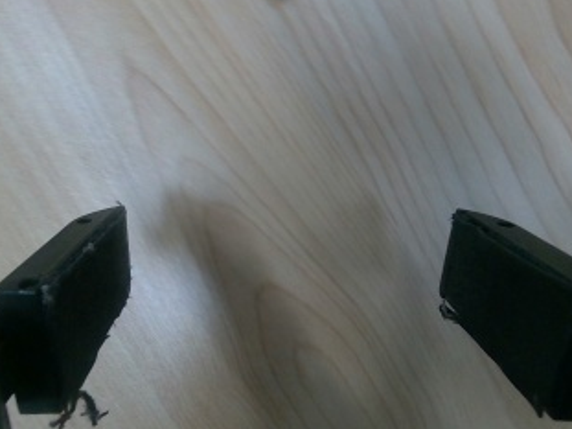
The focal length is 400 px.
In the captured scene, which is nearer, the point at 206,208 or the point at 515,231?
the point at 515,231

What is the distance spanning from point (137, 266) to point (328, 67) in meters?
0.08

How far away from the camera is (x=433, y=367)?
131 mm

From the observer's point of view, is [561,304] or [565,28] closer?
[561,304]

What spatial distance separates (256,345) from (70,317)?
0.234 feet

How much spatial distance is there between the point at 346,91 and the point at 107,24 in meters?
0.07

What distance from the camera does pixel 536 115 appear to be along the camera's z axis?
125 mm

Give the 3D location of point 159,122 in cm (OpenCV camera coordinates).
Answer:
(-3.8, -2.8, 11.7)

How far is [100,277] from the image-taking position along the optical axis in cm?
7.5

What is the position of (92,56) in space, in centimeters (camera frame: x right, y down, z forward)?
(-5.8, -4.7, 11.3)

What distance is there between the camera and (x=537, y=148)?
12.6 cm

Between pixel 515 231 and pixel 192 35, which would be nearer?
pixel 515 231

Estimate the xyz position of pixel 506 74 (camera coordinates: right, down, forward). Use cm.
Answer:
(6.4, -4.1, 12.3)

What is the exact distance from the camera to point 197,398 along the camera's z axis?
0.13m

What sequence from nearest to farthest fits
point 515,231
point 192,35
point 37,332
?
point 37,332 < point 515,231 < point 192,35

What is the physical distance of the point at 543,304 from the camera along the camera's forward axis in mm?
71

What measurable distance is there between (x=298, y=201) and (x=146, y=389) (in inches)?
3.05

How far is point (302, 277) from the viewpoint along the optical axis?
0.410 ft

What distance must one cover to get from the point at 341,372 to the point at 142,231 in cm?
7.7

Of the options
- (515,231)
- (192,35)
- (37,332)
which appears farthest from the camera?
(192,35)

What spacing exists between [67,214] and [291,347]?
81mm

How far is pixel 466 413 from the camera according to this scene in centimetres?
13.4

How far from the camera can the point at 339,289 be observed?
0.13 m
